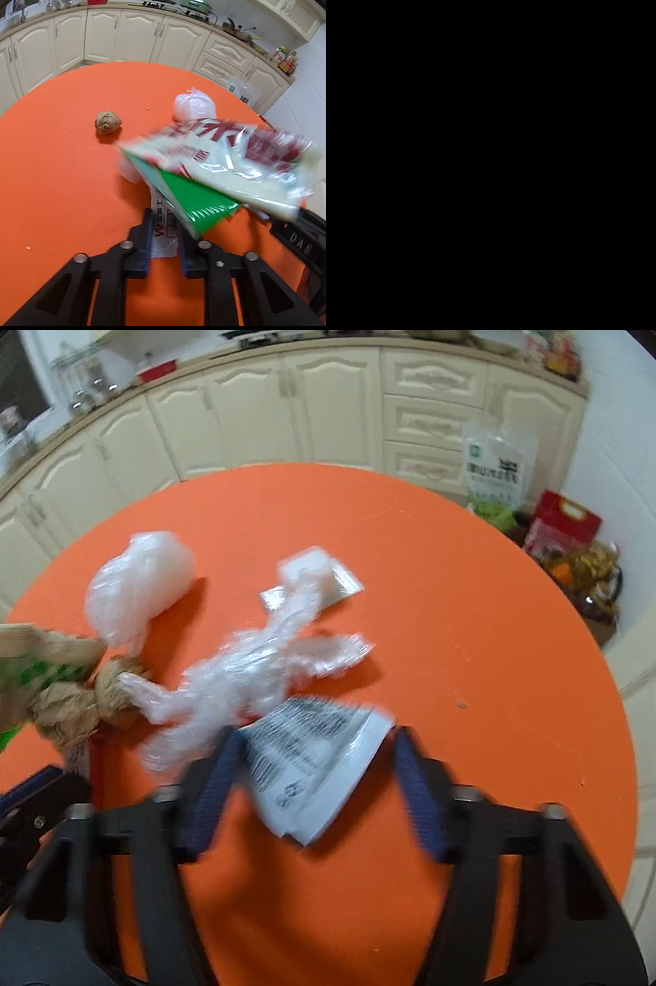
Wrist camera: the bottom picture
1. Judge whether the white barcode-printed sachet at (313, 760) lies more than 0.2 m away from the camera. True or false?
False.
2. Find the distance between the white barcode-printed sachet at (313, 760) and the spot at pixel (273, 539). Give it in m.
Roughly 0.150 m.
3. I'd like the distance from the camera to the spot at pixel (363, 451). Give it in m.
Roughly 1.174 m.
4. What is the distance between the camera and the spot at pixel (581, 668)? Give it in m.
Roughly 0.133 m.
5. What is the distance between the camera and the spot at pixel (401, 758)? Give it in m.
Roughly 0.103 m.
